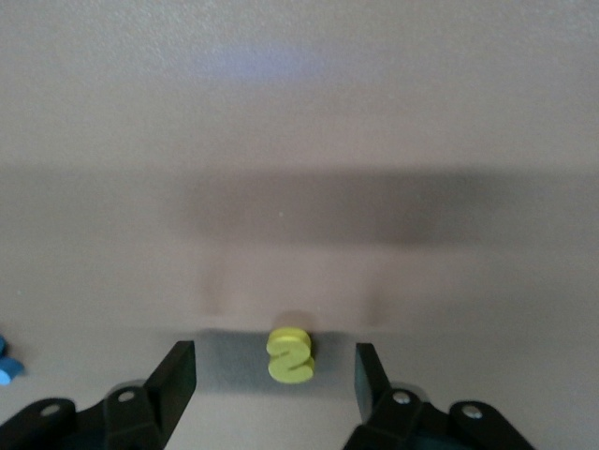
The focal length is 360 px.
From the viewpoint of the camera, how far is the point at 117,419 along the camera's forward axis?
101mm

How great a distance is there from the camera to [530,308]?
154mm

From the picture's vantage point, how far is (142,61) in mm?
131

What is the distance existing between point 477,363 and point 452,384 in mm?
16

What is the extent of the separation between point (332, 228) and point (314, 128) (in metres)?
0.04

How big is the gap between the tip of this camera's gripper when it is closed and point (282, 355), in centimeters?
0.9

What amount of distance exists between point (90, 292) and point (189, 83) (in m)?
0.10

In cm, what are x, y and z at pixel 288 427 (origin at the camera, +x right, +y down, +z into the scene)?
(-0.7, 10.1, 18.1)

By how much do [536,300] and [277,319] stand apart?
0.11m

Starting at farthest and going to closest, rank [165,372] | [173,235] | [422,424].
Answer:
1. [173,235]
2. [165,372]
3. [422,424]

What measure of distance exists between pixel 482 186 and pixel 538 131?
0.088 ft

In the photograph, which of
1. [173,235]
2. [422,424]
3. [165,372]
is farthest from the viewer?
[173,235]

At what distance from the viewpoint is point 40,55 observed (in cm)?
13.2

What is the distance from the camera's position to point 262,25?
0.412 ft

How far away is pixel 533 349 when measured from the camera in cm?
16.0

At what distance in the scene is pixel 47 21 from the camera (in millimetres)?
129

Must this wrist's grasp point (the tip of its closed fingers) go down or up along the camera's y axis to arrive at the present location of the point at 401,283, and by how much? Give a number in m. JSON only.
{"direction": "up", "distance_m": 0.036}

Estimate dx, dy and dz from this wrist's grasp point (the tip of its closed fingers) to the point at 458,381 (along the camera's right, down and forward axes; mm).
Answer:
(83, 12, 3)

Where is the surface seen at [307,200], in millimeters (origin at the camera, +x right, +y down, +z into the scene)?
(2, -10, 144)

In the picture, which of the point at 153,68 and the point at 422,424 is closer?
the point at 422,424

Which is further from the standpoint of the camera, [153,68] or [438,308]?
[438,308]

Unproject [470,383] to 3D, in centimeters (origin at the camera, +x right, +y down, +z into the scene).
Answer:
(7.8, 7.3, 16.7)

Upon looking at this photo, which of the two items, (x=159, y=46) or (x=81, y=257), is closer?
(x=159, y=46)

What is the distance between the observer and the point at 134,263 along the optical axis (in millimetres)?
156

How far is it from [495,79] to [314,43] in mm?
65

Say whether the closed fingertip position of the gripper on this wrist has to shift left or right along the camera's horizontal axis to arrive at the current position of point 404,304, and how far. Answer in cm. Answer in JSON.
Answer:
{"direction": "right", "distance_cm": 5.5}

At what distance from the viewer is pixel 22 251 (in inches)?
6.20
